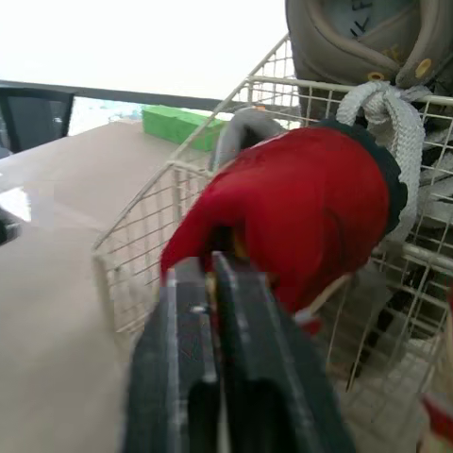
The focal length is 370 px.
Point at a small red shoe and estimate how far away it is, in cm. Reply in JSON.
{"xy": [310, 198], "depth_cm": 10.6}
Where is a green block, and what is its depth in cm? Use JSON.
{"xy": [169, 123], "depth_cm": 67.3}
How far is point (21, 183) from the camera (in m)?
0.551
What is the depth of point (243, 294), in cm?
7.4
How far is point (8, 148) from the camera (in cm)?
110.3
